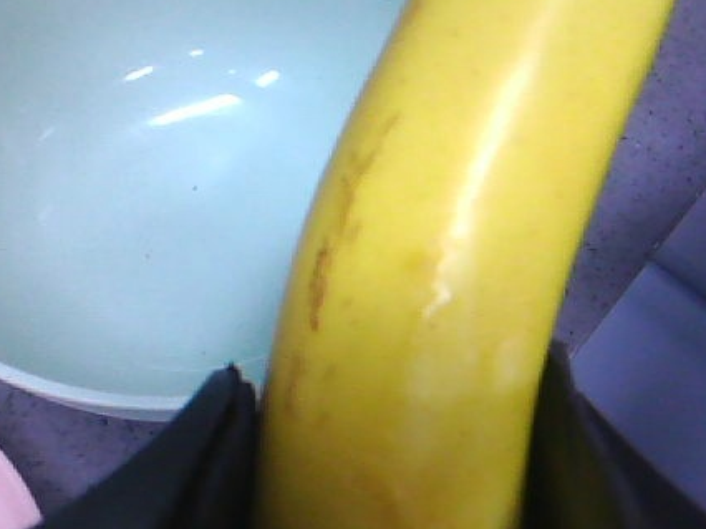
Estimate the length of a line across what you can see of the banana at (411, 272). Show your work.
Real size ≈ 3.6 cm
Edge pixels: (300, 244), (557, 309)
Apparent size = sqrt((557 - 300)^2 + (309 - 244)^2) = 265 px
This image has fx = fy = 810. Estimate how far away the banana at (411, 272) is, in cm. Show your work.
Distance from the camera = focal length * real size / apparent size = 810 * 3.6 / 265 = 11.0 cm
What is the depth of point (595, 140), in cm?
11.0
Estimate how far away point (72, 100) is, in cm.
31.6
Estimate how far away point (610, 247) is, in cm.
36.1
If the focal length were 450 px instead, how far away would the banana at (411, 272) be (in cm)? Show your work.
Distance from the camera = focal length * real size / apparent size = 450 * 3.6 / 265 = 6.1 cm
